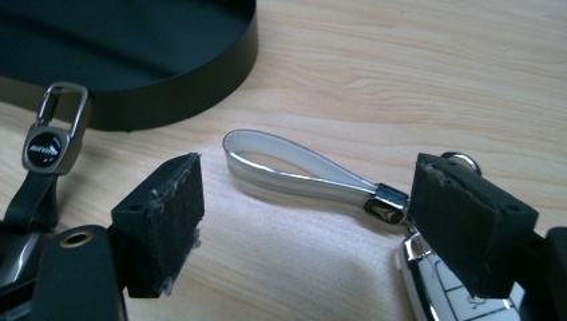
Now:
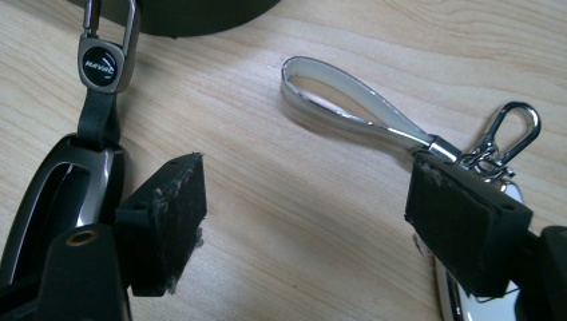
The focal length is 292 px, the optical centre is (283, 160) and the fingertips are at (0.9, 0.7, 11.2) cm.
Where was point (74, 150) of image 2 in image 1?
out of view
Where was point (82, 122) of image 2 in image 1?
[12, 207]
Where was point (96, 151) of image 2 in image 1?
[20, 234]
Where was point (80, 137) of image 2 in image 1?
[8, 221]
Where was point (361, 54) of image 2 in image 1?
[301, 129]
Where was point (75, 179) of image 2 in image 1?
out of view
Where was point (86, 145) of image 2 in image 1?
[10, 228]
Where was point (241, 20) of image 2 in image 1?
[191, 112]
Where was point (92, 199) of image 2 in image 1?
out of view
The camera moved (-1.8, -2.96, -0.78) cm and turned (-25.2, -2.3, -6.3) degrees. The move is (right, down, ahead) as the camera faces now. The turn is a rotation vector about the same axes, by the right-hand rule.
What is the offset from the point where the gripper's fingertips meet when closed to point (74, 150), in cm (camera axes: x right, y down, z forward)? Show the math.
In image 1: out of view, so can't triangulate
Depth by eye ~ 12.3 cm
Right of the camera = (x - centre x) * depth / focal length = (74 - 283) * 12.3 / 292 = -8.8 cm
Down from the camera = (y - centre y) * depth / focal length = (150 - 160) * 12.3 / 292 = -0.4 cm
Offset = (right, down, depth) - fingertips = (-8.8, -0.4, 12.3) - (0.9, 0.7, 11.2) = (-9.7, -1.1, 1.1) cm
Between the fingers? no
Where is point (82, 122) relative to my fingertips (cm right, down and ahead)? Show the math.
In image 1: (12, 207)
Lens distortion: small
Corrected for the turn = (12, 207) rotated by (25.2, 2.3, 6.3) degrees = (24, 46)
Disparity in y = 46 - 122 = -76 px
Pixels from centre = 46 - 160 = -114 px
Depth = (focal length * move down - pixels from centre * move ahead) / disparity = (292 * (-2.96) - (-114) * (-0.78)) / (-76) = (-864.32 - 88.92) / (-76) = -953.24 / (-76) = 12.5 cm
Right of the camera = (x - centre x) * depth / focal length = (82 - 283) * 12.5 / 292 = -8.6 cm
Down from the camera = (y - centre y) * depth / focal length = (122 - 160) * 12.5 / 292 = -1.6 cm
Offset = (right, down, depth) - fingertips = (-8.6, -1.6, 12.5) - (0.9, 0.7, 11.2) = (-9.5, -2.3, 1.3) cm
Between the fingers? no
